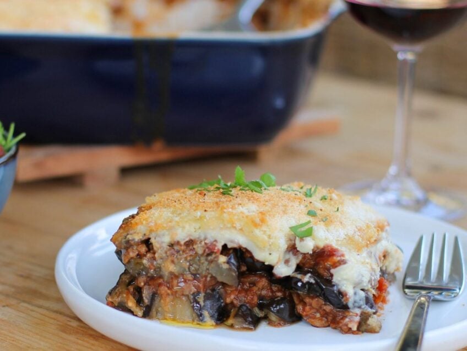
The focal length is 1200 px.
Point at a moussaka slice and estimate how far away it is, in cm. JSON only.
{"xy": [255, 256], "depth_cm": 46.0}
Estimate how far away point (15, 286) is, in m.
0.537
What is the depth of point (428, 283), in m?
0.499
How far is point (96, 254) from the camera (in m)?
0.527
